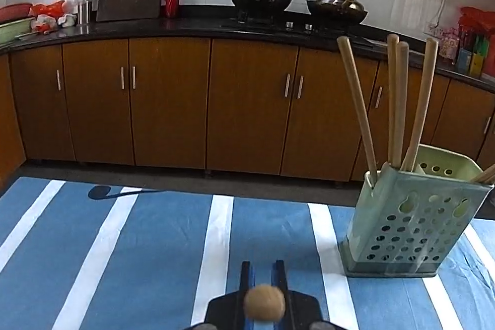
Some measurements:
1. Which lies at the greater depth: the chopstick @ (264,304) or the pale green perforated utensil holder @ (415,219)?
Farther: the pale green perforated utensil holder
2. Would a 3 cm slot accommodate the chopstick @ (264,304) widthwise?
yes
